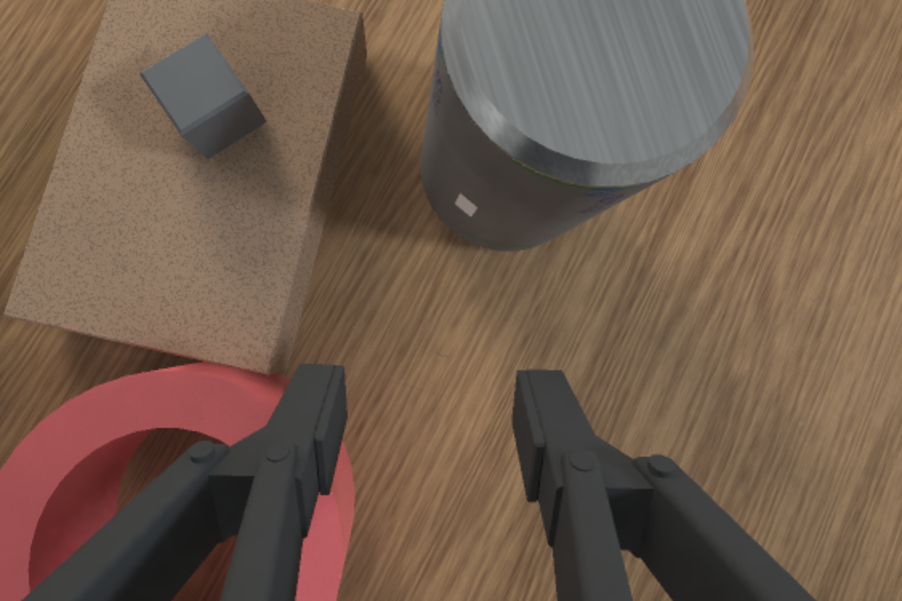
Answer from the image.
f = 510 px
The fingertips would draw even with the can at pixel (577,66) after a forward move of 14 millimetres.
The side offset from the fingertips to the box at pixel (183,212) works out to 90 millimetres to the left.
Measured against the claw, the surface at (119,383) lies left.
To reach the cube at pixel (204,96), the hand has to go left.
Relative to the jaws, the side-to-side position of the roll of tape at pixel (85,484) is 118 millimetres to the left.
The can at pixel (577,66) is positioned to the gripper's right.
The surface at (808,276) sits 193 millimetres from the gripper's fingertips.
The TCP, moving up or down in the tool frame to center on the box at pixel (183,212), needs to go 28 millimetres up.
